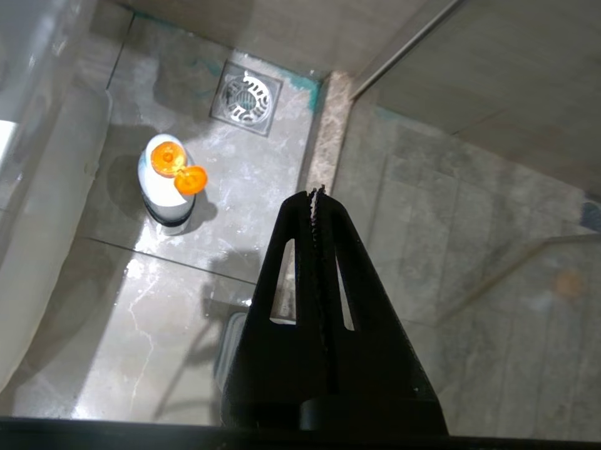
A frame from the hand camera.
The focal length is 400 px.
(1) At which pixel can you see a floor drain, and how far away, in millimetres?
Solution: 245,97, 680 millimetres
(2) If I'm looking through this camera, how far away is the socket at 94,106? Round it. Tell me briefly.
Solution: I can't spot any socket.
